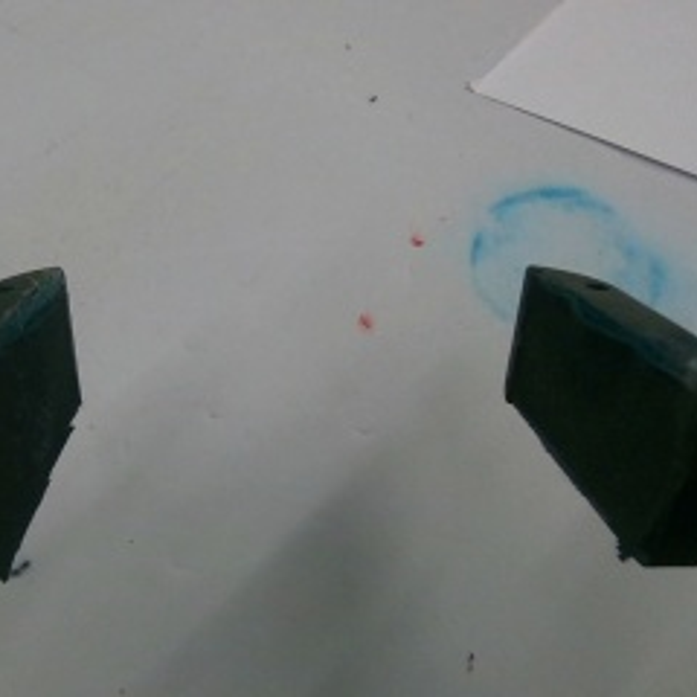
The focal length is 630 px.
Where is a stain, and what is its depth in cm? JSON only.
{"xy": [553, 225], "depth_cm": 16.7}
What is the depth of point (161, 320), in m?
0.172
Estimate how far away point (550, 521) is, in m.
0.129
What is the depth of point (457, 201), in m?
0.176
